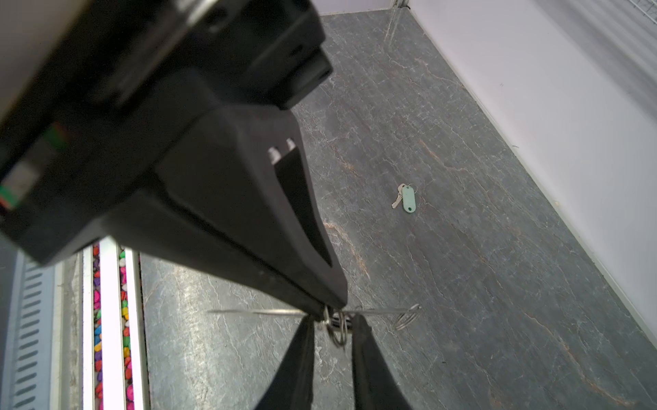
Q1. Left or right: which way must the jaws travel to line up with the pale green oblong plastic tag? Reply in plain English.
A1. Confirmed: right.

Q2. i need the depth for the pale green oblong plastic tag
Reply in plain English.
A2. 41.6 cm.

